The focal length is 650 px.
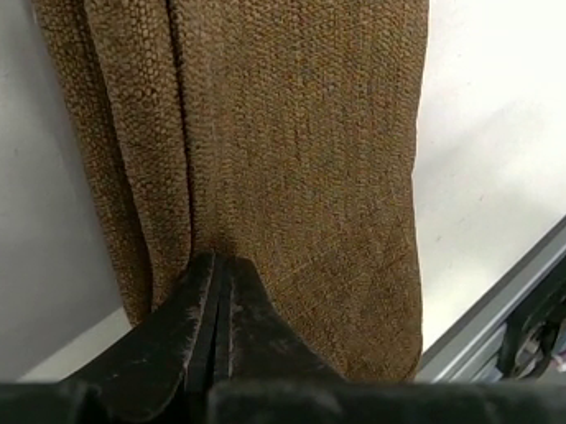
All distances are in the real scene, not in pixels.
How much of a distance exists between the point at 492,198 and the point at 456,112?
0.252ft

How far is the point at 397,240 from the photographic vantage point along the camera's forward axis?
0.671 ft

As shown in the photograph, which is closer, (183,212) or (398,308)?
(183,212)

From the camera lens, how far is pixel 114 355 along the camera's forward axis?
0.286 feet

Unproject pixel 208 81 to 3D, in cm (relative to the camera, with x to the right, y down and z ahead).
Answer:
(-1.4, -2.5, 12.1)

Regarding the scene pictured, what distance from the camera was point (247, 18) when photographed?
4.85 inches

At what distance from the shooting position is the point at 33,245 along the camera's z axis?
4.76 inches

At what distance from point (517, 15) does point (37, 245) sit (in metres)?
0.183

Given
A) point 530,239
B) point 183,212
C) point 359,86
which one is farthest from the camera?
point 530,239

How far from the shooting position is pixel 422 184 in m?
0.231

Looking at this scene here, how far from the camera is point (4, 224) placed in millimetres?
114

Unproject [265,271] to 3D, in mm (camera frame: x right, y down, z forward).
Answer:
(-5, 15, 163)

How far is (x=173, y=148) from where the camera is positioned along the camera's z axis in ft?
0.390

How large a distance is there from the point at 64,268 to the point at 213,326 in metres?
0.045

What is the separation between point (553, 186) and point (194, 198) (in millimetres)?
271

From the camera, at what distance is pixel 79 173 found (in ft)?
0.398

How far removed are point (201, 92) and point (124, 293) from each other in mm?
47

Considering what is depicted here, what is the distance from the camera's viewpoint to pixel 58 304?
0.433 feet

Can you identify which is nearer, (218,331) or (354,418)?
(354,418)

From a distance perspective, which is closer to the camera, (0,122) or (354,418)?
(354,418)

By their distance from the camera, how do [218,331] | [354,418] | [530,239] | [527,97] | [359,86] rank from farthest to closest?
[530,239] > [527,97] > [359,86] > [218,331] > [354,418]

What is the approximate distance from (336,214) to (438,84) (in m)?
0.064

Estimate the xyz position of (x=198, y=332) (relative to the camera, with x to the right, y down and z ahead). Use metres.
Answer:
(-0.013, 0.018, 0.096)
